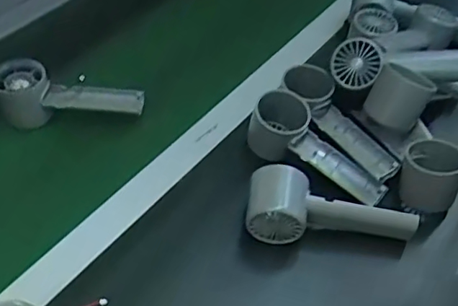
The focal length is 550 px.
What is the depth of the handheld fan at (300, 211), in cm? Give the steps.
Opposite edges: (248, 199), (418, 225)
Real size ~ 16.0 cm
Size in pixels = sqrt((418 - 248)**2 + (225 - 199)**2) = 172 px
Distance = focal length * real size / size in pixels = 550 * 16.0 / 172 = 51.2 cm
